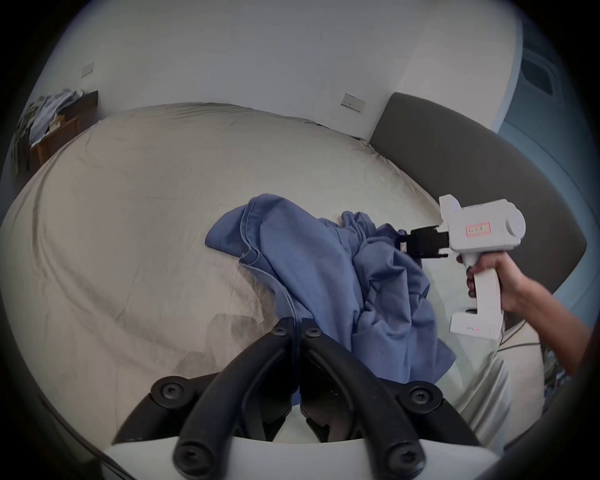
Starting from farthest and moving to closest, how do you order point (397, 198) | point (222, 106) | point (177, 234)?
point (222, 106)
point (397, 198)
point (177, 234)

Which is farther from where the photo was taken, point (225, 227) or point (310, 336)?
point (225, 227)

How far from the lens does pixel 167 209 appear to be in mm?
217

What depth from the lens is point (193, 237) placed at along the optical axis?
20.5 cm

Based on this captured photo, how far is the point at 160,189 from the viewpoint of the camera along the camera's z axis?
23.8 centimetres

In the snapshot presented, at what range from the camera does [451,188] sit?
1.995ft

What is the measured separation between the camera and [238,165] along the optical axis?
35.7 centimetres

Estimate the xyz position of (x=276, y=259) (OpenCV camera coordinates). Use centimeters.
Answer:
(-2.3, 1.8, 17.1)

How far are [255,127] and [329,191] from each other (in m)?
0.471

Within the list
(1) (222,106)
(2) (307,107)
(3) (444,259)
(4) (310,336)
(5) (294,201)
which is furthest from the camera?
(2) (307,107)

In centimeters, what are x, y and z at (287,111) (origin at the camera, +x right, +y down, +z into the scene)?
(-8.9, -87.5, 98.9)

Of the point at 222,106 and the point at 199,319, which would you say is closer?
the point at 199,319

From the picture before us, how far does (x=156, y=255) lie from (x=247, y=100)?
3.866ft

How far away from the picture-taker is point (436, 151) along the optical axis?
2.176ft

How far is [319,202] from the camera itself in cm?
35.2

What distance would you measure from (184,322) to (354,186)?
0.489 meters

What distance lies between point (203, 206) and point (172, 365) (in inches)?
8.60

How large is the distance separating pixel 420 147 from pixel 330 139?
51.9 centimetres

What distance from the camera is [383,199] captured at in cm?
48.3

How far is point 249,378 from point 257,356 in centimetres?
1.4

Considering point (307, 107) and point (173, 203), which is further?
point (307, 107)

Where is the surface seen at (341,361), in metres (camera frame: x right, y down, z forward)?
(0.018, 0.051, 0.063)

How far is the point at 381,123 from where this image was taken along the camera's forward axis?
1045mm
